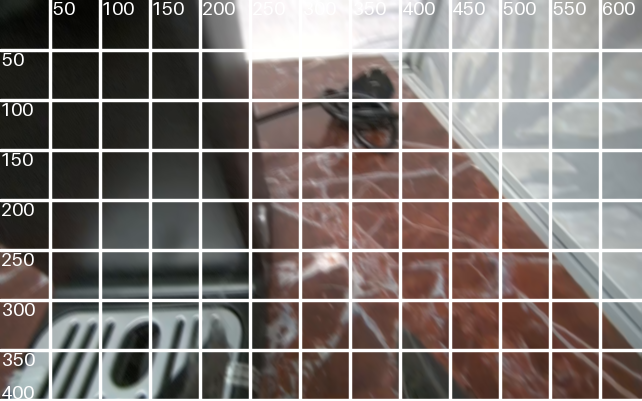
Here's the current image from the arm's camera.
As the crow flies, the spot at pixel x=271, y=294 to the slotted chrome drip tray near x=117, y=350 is 84 mm.
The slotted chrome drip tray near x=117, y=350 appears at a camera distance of 122 mm.
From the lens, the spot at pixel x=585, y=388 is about 151 mm away.
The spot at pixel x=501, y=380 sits 150 mm from the camera.
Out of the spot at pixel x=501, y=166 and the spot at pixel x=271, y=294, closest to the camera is the spot at pixel x=271, y=294.
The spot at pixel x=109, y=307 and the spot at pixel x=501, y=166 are 423 mm apart.
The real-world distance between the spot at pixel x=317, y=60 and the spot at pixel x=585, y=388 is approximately 427 mm.
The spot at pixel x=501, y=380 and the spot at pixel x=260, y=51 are 472 mm apart.
